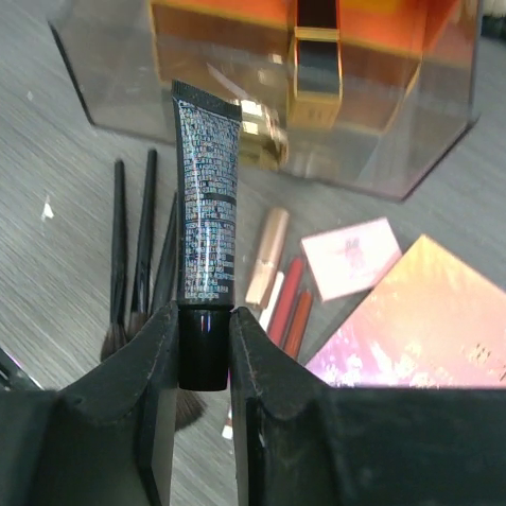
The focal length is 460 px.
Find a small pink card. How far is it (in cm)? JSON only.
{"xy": [353, 254], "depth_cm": 35.6}
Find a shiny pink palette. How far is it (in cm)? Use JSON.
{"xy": [437, 331], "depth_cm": 32.0}
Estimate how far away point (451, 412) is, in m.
0.03
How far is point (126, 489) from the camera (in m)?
0.07
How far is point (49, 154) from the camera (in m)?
0.40
